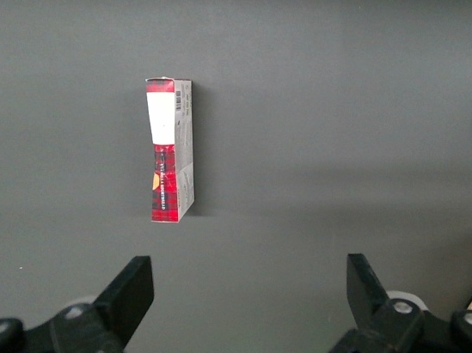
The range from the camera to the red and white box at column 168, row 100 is forty-three centimetres.
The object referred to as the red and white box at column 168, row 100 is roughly twenty centimetres long.
